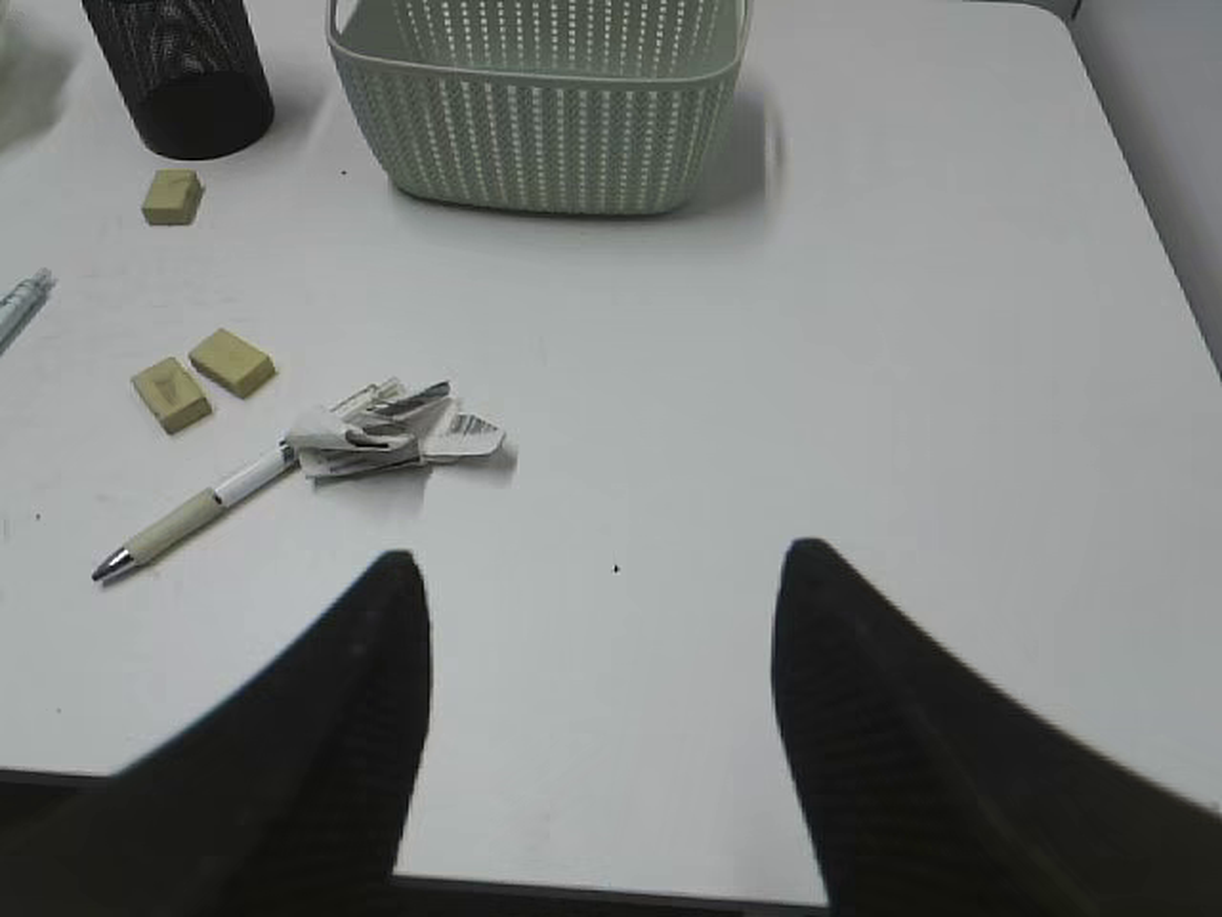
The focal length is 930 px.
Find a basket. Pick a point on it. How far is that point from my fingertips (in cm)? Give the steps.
Where the fingertips would meet: at (606, 619), depth ~ 12.1 cm
Basket: at (545, 106), depth ~ 44.5 cm
Forward = object depth - fingertip depth = 44.5 - 12.1 = 32.4 cm
Right of the fingertips ~ -3.2 cm
Down from the fingertips ~ -17.5 cm
Distance = sqrt(forward**2 + right**2 + down**2) = sqrt(32.4**2 + (-3.2)**2 + (-17.5)**2) = 37.0 cm
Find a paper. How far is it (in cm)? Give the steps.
Location: (384, 428)
Opposite edges: (285, 438), (472, 414)
Size in the image = sqrt((472 - 285)**2 + (438 - 414)**2) = 189 px
True size ~ 8.1 cm
Distance from the camera = focal length * true size / size in the image = 930 * 8.1 / 189 = 39.9 cm
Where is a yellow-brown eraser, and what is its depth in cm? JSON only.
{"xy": [176, 400], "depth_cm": 41.7}
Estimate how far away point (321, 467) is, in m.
0.403
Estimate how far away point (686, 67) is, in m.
0.567
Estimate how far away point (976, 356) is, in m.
0.452
